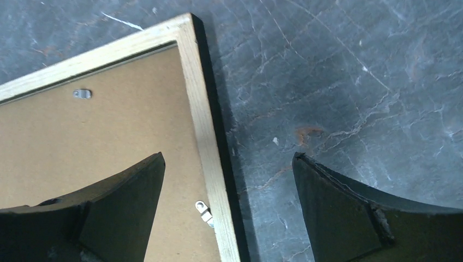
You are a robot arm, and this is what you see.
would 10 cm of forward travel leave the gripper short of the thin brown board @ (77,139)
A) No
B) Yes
A
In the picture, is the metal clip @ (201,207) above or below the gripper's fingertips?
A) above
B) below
B
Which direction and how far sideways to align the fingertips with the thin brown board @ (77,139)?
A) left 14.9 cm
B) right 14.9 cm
A
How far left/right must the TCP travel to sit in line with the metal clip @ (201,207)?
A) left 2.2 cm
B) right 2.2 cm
A
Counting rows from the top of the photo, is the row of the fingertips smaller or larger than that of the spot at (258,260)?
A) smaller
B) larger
A
